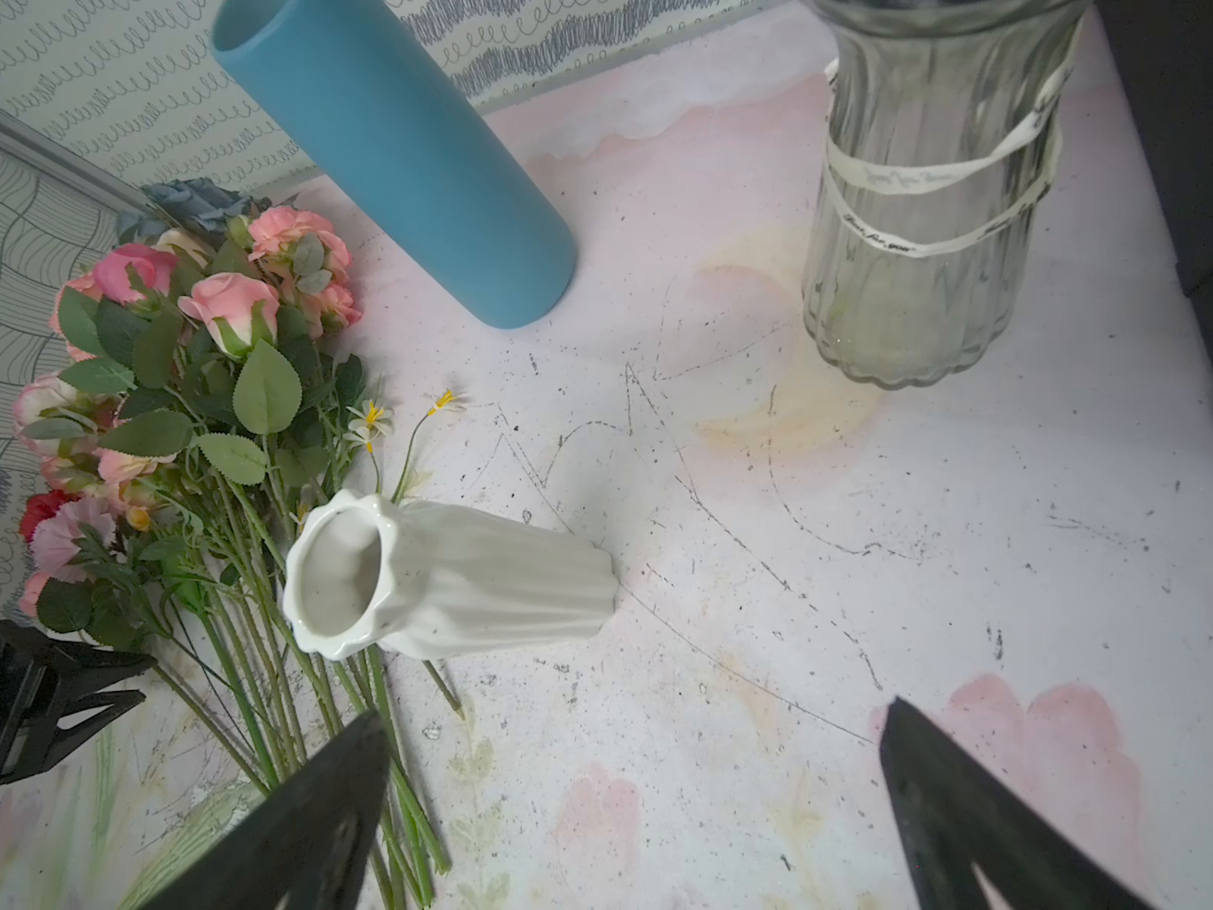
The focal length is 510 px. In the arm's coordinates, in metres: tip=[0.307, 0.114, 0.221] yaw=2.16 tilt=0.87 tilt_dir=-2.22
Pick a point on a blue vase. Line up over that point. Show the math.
Blue vase: at (330, 61)
Going straight down, the gripper lands at: (768, 677)
Offset right in the picture ≈ -0.145 m
Offset up in the picture ≈ 0.240 m
Picture right, in the arm's axes = (cos(yaw), sin(yaw)) = (cos(2.16), sin(2.16)) = (-0.556, 0.831)
Picture up, in the arm's axes = (-sin(yaw), cos(yaw)) = (-0.831, -0.556)
Move = offset right × picture right + offset up × picture up = -0.145 × (-0.556, 0.831) + 0.240 × (-0.831, -0.556) = (-0.119, -0.254) m
Target = tip + move = (0.307, 0.114) + (-0.119, -0.254) = (0.188, -0.140) m
Length of the move = √((-0.119)² + (-0.254)²) = 0.280 m
Lined up before moving (within 0.02 m)? 0.280 ≥ 0.02, so no
